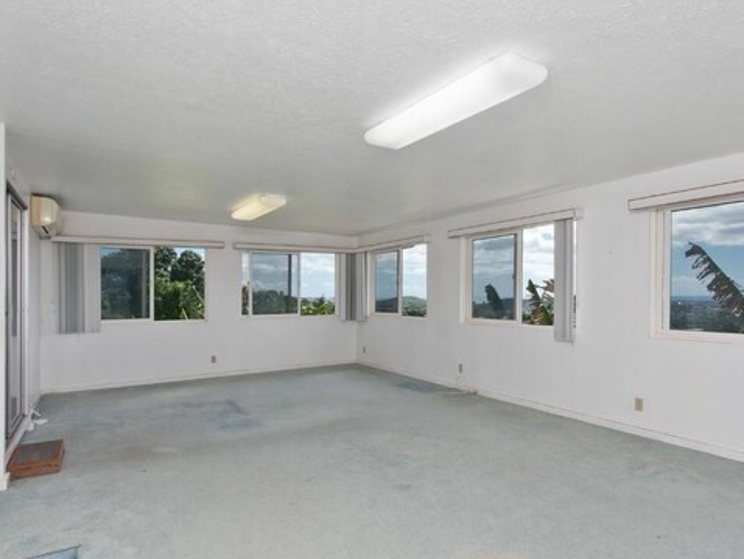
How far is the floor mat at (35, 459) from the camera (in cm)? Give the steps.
Endpoints: (7, 464), (64, 454)
Physical span: about 37.7 cm
Span in the image = sqrt((64 - 7)^2 + (464 - 454)^2) = 58 px
Focal length: about 480 px
Depth = focal length * physical span / span in the image = 480 * 37.7 / 58 = 312.0 cm
